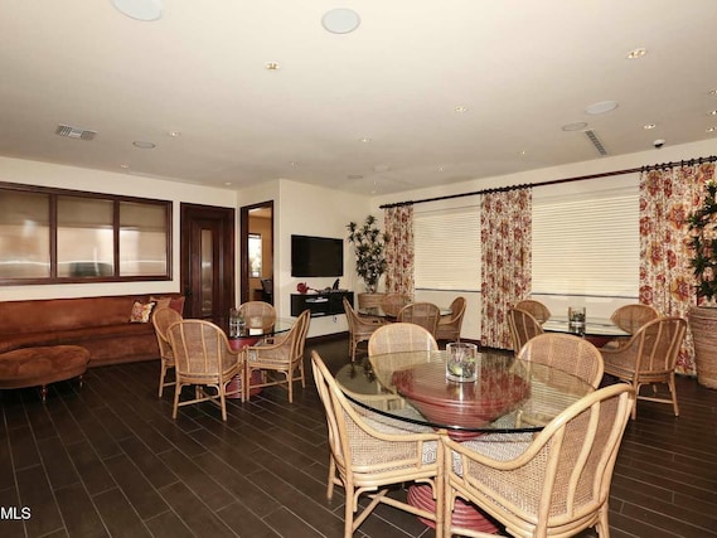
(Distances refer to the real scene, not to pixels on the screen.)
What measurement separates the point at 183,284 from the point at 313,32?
560cm

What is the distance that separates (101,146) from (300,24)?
3688mm

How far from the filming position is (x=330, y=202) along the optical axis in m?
7.37

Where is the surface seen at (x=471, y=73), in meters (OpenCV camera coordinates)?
(0.91, -1.58, 3.04)

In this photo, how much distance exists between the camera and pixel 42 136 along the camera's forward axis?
13.9 feet

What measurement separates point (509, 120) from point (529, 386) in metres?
3.00

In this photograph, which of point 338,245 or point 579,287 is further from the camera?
point 338,245

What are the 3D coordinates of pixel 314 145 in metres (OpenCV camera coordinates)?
(-0.57, -1.57, 4.69)

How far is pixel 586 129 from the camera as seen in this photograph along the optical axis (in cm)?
433

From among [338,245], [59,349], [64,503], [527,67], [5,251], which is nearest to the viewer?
[64,503]

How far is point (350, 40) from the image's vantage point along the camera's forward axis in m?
2.56

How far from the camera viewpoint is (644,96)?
11.6ft

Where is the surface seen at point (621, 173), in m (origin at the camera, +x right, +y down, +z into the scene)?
(3.63, -1.33, 5.29)

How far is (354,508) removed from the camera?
68.9 inches

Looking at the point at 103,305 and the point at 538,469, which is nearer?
the point at 538,469

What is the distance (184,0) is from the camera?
2.14 metres

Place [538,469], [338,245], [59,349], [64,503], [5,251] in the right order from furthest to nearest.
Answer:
[338,245] → [5,251] → [59,349] → [64,503] → [538,469]

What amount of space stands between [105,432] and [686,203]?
22.7 feet

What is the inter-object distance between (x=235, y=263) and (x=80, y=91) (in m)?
4.46

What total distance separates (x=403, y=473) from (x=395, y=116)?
3.30 metres

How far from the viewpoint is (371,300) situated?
7.57 meters

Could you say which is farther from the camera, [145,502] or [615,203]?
[615,203]

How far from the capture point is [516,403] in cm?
185
